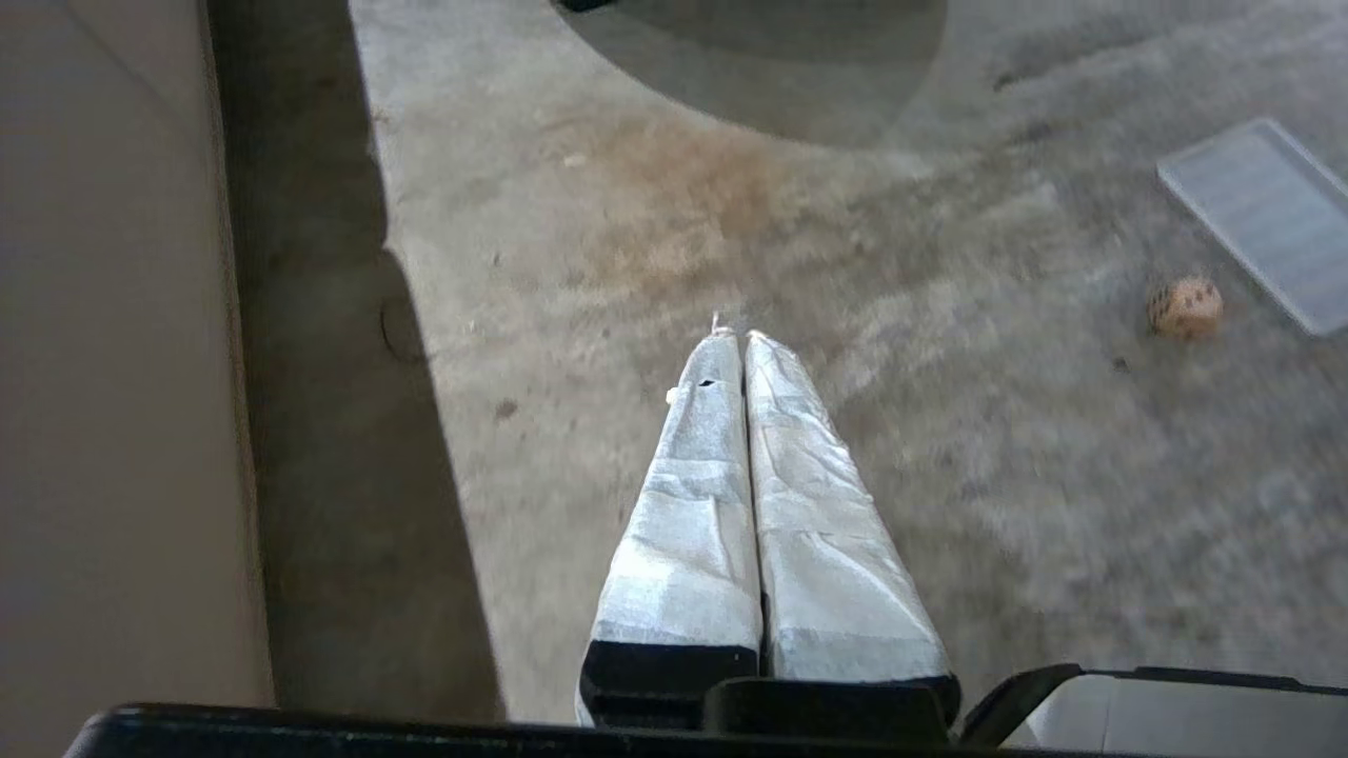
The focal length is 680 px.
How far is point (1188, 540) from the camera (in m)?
0.679
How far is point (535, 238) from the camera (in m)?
0.834
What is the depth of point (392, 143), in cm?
89.7
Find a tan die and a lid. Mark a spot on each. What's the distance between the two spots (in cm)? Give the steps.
Tan die: at (1184, 305), depth ≈ 72.8 cm
Lid: at (1264, 216), depth ≈ 82.6 cm
Difference across the image ≈ 21.1 cm
Depth difference = 82.6 - 72.8 = 9.8 cm
Distance = √(difference across the image² + depth difference²) = √(21.1² + 9.8²) = 23.3 cm
